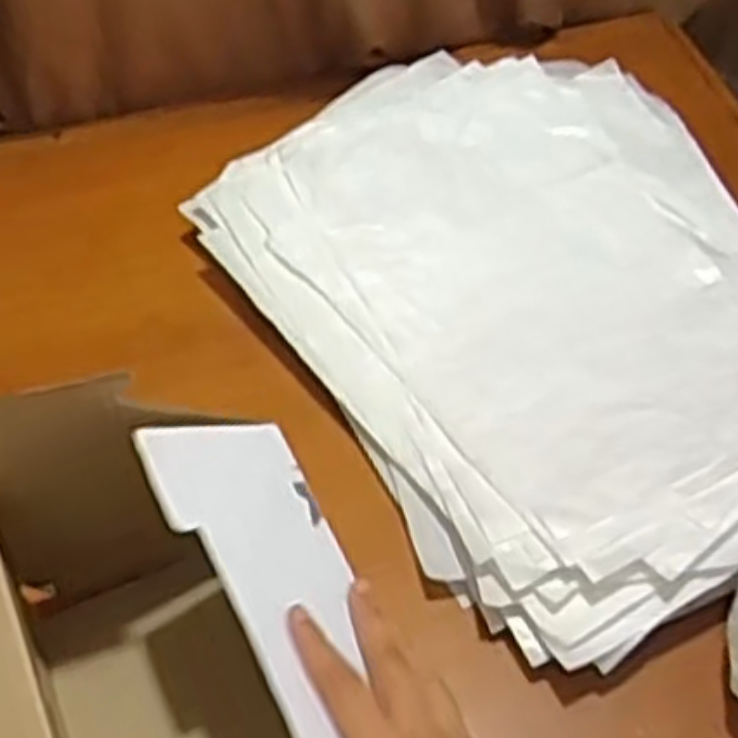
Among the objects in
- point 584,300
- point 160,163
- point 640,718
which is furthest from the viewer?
point 160,163

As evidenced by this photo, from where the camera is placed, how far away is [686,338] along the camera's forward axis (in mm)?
732

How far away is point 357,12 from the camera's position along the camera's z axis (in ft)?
2.815

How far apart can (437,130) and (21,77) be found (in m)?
0.314

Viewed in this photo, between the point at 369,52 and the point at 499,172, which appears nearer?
the point at 499,172

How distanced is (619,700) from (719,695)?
51 millimetres

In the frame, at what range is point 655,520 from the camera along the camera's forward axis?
62.7cm

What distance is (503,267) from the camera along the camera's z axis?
0.776 metres

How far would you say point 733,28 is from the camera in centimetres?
107.1

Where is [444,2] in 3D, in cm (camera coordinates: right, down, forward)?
(6.1, -29.6, 92.4)

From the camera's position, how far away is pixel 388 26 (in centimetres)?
90.3

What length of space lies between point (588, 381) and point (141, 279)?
31.6 cm

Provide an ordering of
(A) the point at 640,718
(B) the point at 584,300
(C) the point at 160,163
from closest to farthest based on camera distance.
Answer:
(A) the point at 640,718 < (B) the point at 584,300 < (C) the point at 160,163

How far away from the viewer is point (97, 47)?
2.817ft

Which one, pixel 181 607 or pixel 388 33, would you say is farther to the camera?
pixel 388 33

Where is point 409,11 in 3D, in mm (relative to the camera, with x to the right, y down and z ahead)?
(33, -285, 912)

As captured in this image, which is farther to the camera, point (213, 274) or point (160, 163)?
point (160, 163)

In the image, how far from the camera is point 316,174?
0.798 m

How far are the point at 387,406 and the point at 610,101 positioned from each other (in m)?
0.304

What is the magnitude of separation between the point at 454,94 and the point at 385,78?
62 millimetres

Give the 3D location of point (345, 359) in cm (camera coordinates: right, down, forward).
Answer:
(-1.4, -0.7, 73.2)

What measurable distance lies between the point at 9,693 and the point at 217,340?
1.048 ft

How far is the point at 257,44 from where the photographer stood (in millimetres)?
906
